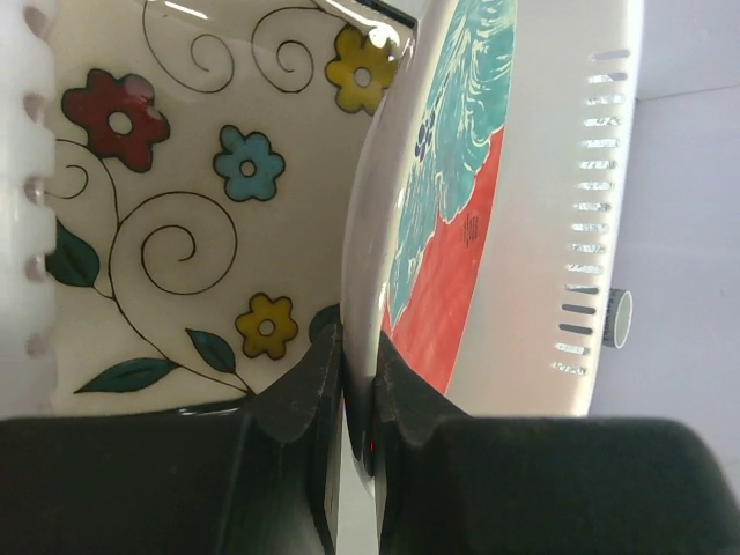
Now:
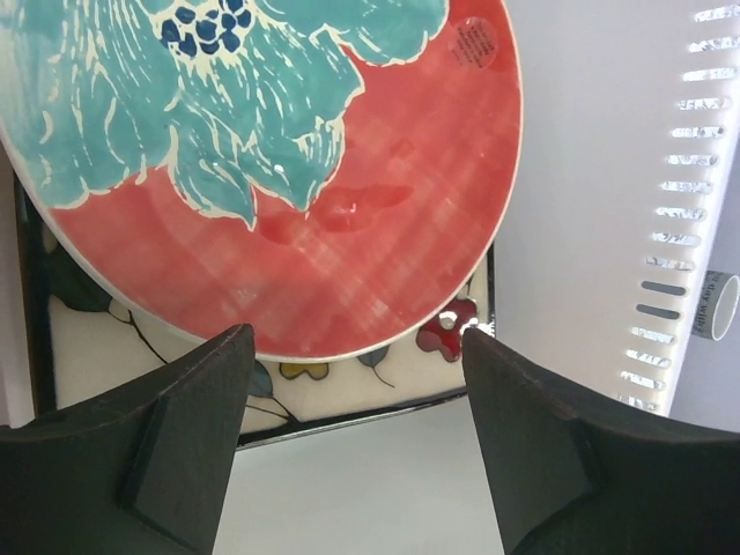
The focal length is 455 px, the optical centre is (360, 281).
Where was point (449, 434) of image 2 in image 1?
hidden
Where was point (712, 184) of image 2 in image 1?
[615, 182]
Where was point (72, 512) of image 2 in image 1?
on the gripper
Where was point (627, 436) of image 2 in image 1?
on the gripper
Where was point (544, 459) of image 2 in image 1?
on the gripper
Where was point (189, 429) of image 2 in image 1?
on the gripper
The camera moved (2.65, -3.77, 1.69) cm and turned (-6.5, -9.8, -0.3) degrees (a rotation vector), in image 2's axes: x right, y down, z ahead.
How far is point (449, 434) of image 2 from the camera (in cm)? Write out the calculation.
Same point in image 1: hidden, so can't triangulate
Depth ≈ 28.0 cm
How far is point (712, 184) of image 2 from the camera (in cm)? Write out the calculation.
Same point in image 1: (615, 182)
Lens distortion: small
Without the rotation = (615, 182) rotated by (6.5, 9.8, 0.3) degrees = (742, 112)
Parallax in y = 112 − 184 = -72 px
Pixels from centre = 112 − 281 = -169 px
Depth = (focal length × move down − pixels from centre × move ahead) ÷ parallax = (455 × (-3.77) − (-169) × 1.69) ÷ (-72) = (-1715.35 − (-285.61)) ÷ (-72) = -1429.74 ÷ (-72) = 19.9 cm
